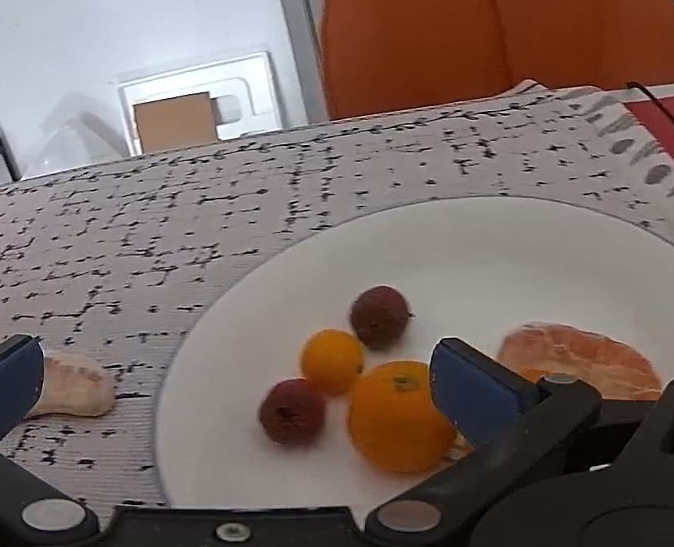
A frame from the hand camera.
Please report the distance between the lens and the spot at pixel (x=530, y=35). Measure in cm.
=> 68.6 centimeters.
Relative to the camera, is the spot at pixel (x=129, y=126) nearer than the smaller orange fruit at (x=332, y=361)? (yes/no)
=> No.
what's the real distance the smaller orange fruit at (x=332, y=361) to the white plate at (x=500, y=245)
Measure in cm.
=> 9.2 centimeters.
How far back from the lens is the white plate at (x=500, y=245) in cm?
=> 25.8 centimeters.
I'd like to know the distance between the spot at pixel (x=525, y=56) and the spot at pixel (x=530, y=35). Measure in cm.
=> 2.7 centimeters.
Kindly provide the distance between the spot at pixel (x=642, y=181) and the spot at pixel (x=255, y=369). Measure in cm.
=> 24.5 centimeters.
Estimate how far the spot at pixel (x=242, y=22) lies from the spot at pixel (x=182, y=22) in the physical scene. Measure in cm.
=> 17.2 centimeters.
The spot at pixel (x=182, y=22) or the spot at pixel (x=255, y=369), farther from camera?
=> The spot at pixel (x=182, y=22).
